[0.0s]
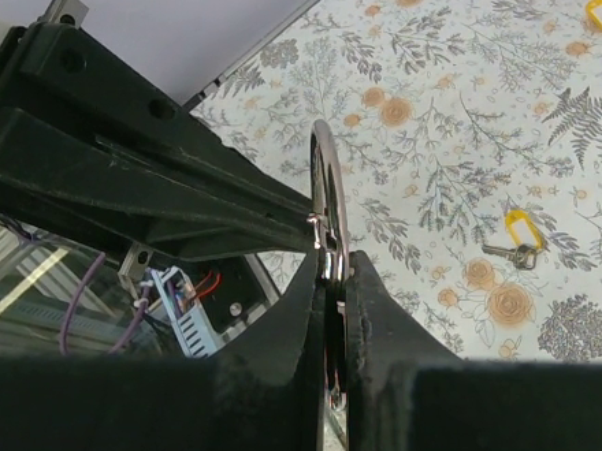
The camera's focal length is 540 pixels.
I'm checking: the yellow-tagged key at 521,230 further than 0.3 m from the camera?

Yes.

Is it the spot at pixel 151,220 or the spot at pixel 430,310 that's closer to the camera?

Comparing how far the spot at pixel 151,220 and the spot at pixel 430,310 are from the camera, the nearer is the spot at pixel 151,220.

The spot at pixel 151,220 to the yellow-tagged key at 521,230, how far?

Measured in 3D, the distance from the spot at pixel 151,220 to the yellow-tagged key at 521,230 is 0.391 m.

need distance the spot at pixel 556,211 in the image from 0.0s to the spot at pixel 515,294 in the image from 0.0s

As the crow flies, the spot at pixel 556,211 in the image from 0.0s to the spot at pixel 515,294 in the image from 0.0s is 0.091 m.

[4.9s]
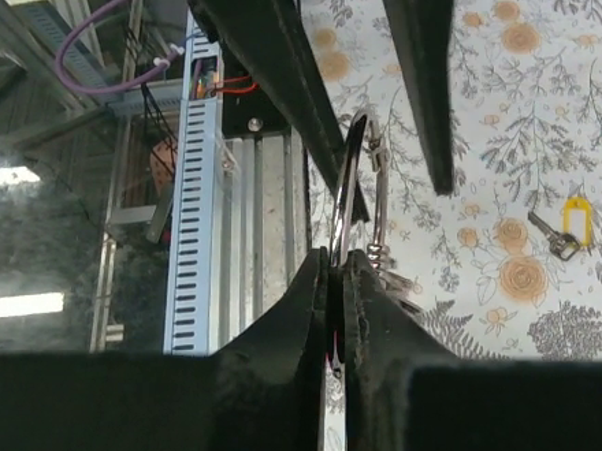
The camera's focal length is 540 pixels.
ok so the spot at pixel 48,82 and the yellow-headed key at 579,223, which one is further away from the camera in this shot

Of the spot at pixel 48,82 and the yellow-headed key at 579,223, the one sitting further away is the spot at pixel 48,82.

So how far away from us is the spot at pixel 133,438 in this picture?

The spot at pixel 133,438 has a depth from the camera of 0.033 m.

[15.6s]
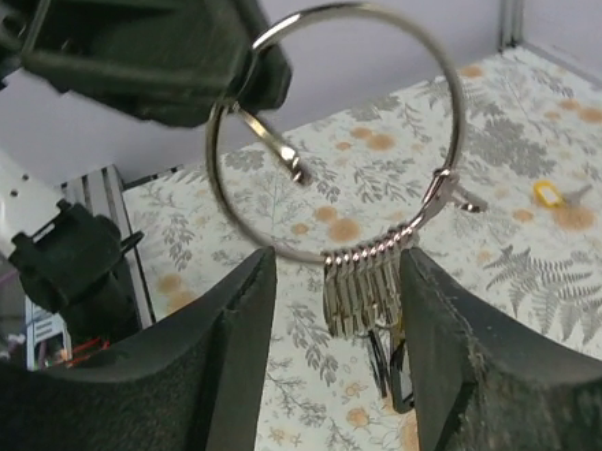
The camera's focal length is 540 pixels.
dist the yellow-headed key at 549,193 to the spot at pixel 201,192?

Between the yellow-headed key at 549,193 and the spot at pixel 201,192, the distance is 0.450 m.

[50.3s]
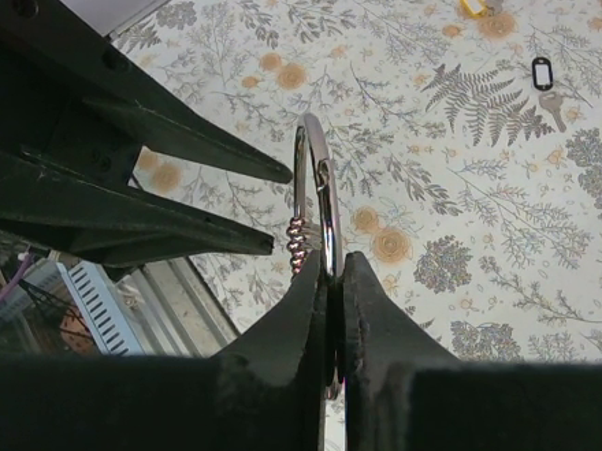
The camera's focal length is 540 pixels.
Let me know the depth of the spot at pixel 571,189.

In camera coordinates, the spot at pixel 571,189 has a depth of 0.542 m.

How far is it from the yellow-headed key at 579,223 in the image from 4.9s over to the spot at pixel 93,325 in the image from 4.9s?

The distance of the yellow-headed key at 579,223 in the image from 4.9s from the spot at pixel 93,325 in the image from 4.9s is about 0.445 m.

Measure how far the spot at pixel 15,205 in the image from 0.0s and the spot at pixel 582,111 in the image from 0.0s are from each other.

The actual distance between the spot at pixel 15,205 in the image from 0.0s and the spot at pixel 582,111 in the image from 0.0s is close to 0.518 m.

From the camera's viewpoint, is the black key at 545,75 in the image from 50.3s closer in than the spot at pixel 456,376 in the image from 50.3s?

No.

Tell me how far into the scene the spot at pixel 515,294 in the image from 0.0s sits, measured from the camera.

The estimated depth of the spot at pixel 515,294 in the image from 0.0s from the camera is 0.489 m.

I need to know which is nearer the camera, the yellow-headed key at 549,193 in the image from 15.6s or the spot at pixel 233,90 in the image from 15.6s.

The yellow-headed key at 549,193 in the image from 15.6s and the spot at pixel 233,90 in the image from 15.6s differ in depth, and the closer of them is the spot at pixel 233,90 in the image from 15.6s.

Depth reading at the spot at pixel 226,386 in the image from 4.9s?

The spot at pixel 226,386 in the image from 4.9s appears at a camera distance of 0.035 m.

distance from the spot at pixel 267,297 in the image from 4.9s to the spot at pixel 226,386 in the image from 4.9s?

The distance separating the spot at pixel 267,297 in the image from 4.9s and the spot at pixel 226,386 in the image from 4.9s is roughly 0.454 m.

